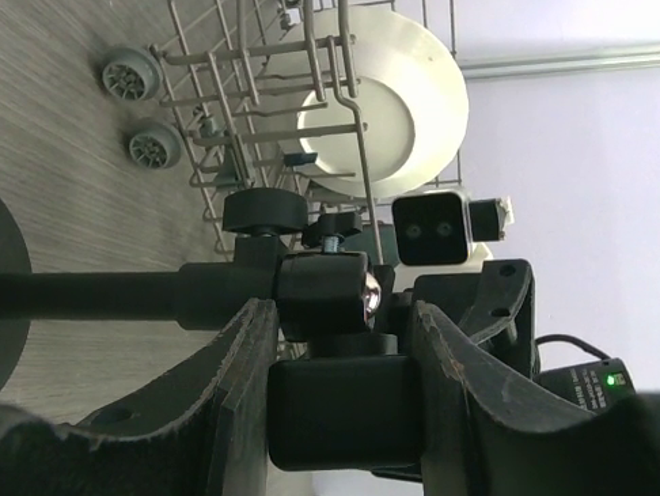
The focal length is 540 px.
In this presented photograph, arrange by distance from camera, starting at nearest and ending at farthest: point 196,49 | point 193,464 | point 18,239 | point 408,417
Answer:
1. point 193,464
2. point 408,417
3. point 18,239
4. point 196,49

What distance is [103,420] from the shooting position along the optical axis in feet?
0.232

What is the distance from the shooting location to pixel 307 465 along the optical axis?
0.124 metres

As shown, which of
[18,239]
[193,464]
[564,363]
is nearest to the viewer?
[193,464]

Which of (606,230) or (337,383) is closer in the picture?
(337,383)

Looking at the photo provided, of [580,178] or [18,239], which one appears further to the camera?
[580,178]

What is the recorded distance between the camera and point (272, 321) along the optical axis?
129 mm

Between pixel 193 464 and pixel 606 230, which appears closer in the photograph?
pixel 193 464

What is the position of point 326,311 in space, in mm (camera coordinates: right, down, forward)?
(-1, 19, 157)

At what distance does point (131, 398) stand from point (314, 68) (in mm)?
257

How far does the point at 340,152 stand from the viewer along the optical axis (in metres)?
0.531

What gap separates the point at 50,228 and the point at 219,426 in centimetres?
24.8

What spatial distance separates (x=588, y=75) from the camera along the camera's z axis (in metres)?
0.923

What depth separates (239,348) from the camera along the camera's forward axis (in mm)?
106

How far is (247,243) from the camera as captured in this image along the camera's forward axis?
167 mm

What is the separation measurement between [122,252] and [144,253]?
0.026 m

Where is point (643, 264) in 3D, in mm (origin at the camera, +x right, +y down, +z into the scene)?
(509, 27, 839)

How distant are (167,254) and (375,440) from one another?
316mm

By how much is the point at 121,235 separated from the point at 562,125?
2.650 ft

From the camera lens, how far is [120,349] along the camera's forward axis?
1.114ft

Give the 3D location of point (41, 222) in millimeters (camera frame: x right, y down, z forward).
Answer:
(-147, -13, 277)

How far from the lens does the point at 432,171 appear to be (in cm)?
56.4

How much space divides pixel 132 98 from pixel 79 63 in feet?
0.113
